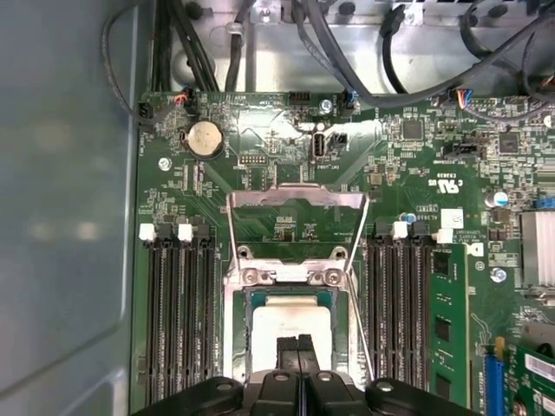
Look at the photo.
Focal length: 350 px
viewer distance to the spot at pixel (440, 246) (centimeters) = 18.3
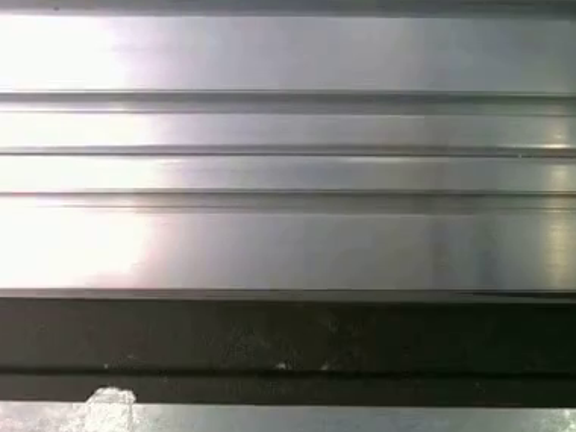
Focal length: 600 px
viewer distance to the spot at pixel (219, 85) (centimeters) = 25.3
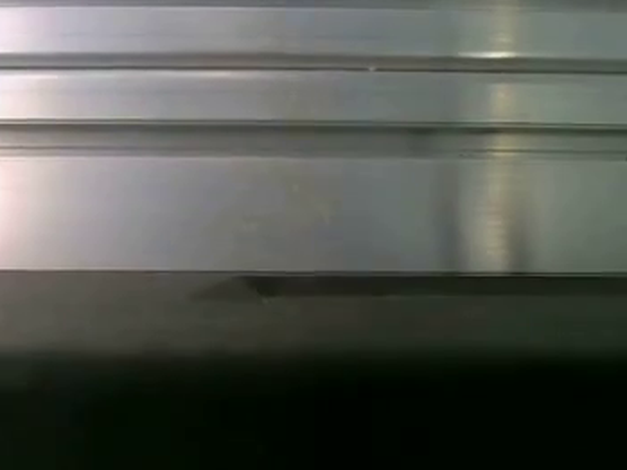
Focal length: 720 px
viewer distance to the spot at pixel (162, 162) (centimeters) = 19.4
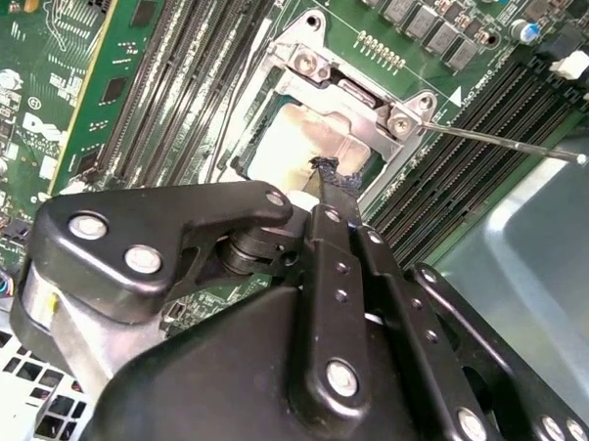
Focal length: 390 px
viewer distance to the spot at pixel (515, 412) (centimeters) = 8.3
